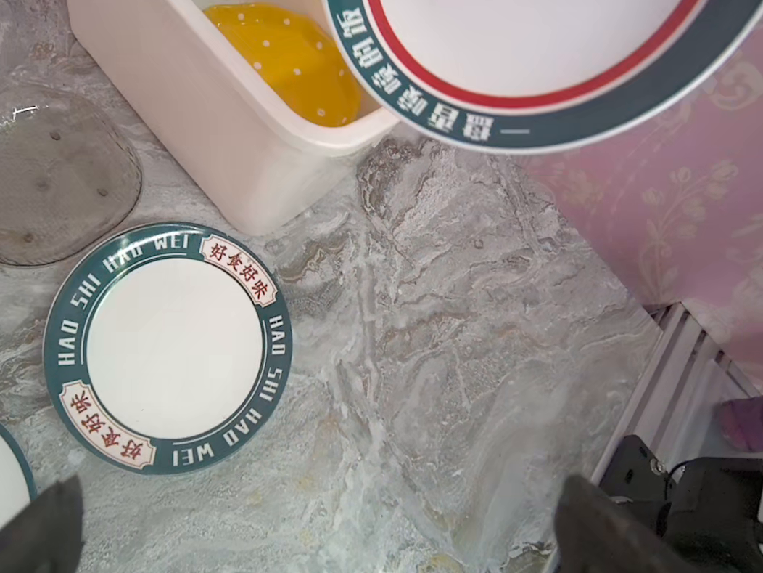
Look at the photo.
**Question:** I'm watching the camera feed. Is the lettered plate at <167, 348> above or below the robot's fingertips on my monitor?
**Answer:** Above.

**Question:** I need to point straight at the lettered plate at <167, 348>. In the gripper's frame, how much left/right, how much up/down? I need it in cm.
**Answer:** Left by 11.7 centimetres / down by 16.2 centimetres.

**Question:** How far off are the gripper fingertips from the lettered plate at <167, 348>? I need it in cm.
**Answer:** 30.9 centimetres.

